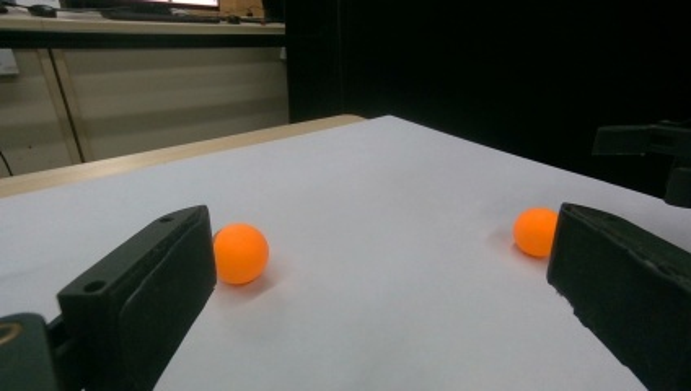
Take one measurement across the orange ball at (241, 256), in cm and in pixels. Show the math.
Physical size ≈ 3.8 cm
Edge pixels: (241, 224), (241, 282)
Size in the image = 282 − 224 = 58 px
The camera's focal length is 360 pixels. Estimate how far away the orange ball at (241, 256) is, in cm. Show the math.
Distance = focal length × physical size ÷ size in the image = 360 × 3.8 ÷ 58 = 23.6 cm
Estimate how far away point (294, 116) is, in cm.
139.5
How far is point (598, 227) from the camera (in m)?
0.072
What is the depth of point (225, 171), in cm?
39.3
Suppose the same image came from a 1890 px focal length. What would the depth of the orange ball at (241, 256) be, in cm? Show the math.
Distance = focal length × physical size ÷ size in the image = 1890 × 3.8 ÷ 58 = 123.8 cm
